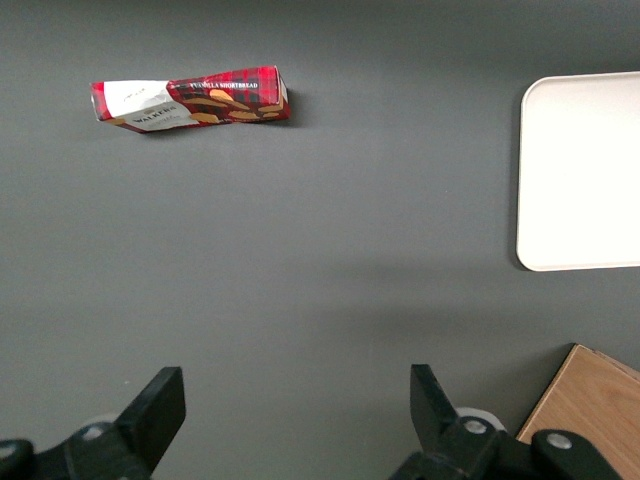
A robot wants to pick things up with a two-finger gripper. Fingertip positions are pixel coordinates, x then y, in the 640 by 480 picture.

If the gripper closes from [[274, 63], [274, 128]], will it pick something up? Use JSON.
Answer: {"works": false, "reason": "off_balance"}

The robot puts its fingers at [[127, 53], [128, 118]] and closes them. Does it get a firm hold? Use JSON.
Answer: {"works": false, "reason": "finger_hits_object"}

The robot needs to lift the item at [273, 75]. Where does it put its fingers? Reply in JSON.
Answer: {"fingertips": [[155, 64], [164, 131]]}

